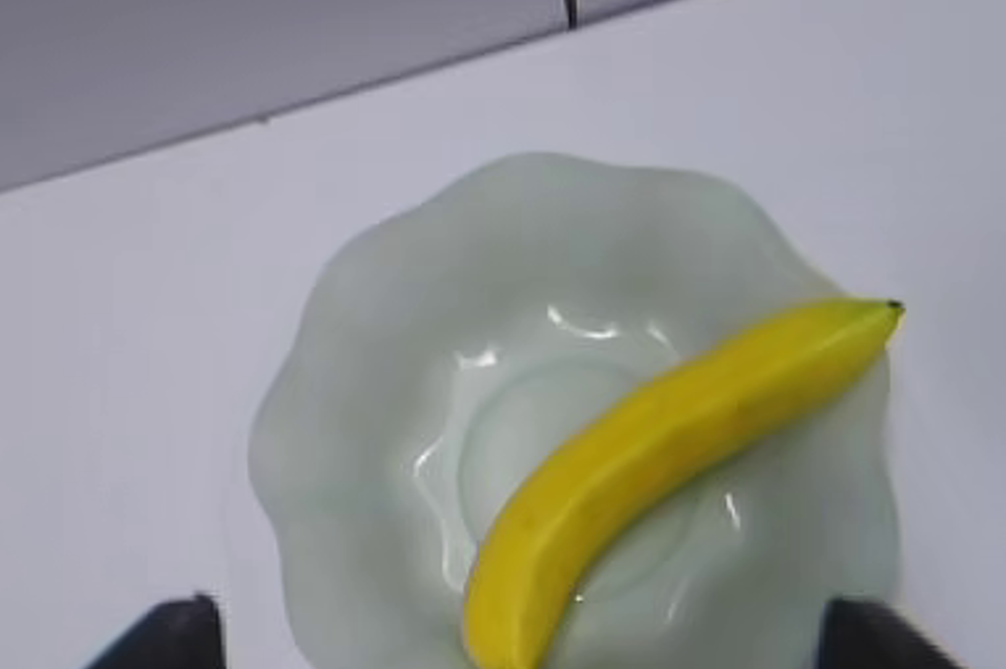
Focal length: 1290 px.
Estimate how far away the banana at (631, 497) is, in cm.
44.2
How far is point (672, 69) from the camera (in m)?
0.547
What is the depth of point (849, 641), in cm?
10.7
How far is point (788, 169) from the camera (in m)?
0.526
